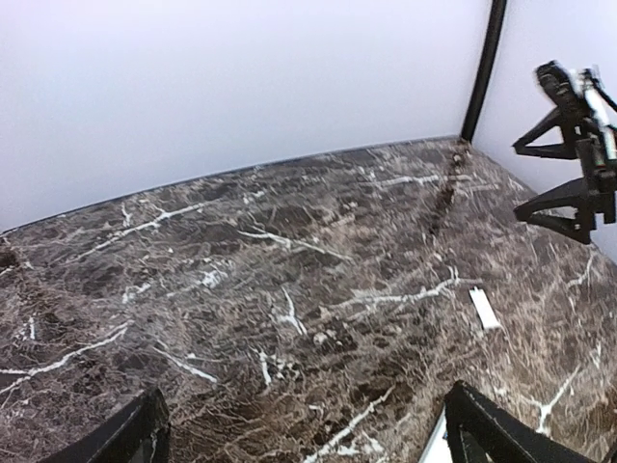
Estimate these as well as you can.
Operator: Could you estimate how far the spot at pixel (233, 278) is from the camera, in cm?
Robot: Close to 41.9 cm.
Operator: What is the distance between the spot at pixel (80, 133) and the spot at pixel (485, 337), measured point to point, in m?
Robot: Roughly 0.690 m.
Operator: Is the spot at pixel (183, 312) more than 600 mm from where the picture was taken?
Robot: Nope
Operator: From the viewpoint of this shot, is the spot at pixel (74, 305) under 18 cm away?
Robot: Nope
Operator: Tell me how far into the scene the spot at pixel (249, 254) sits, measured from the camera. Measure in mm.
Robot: Somewhere near 451 mm.
